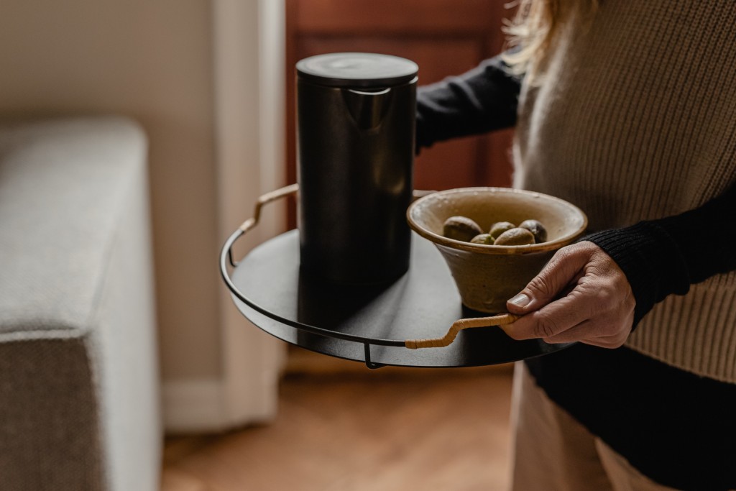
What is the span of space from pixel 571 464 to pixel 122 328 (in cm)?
62

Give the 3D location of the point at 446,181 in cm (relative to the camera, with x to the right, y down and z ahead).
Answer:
(20, -16, 191)

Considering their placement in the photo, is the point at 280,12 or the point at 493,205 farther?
the point at 280,12

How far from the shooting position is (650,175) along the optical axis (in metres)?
0.75

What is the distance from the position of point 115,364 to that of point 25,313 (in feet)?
0.69

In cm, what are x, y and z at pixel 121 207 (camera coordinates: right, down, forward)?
(-34, -5, 105)

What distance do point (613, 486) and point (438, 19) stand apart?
1.17 metres

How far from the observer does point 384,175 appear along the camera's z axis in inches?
26.2

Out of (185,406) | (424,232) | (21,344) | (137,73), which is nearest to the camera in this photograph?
(424,232)

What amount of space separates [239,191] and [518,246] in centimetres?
101

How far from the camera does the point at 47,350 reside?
74cm

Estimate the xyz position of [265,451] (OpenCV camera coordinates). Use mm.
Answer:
(-225, 453, 1667)

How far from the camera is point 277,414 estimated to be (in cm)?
179

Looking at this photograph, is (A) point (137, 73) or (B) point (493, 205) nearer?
(B) point (493, 205)

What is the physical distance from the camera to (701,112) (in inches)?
28.0

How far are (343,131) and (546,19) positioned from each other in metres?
0.33

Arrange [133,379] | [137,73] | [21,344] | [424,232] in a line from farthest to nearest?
[137,73] > [133,379] > [21,344] > [424,232]

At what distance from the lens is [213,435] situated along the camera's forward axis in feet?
5.64

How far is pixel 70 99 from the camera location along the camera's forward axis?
4.64ft

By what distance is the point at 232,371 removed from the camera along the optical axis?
5.47 feet

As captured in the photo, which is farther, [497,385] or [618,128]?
[497,385]

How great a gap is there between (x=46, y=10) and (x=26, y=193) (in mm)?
520

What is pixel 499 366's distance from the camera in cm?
196
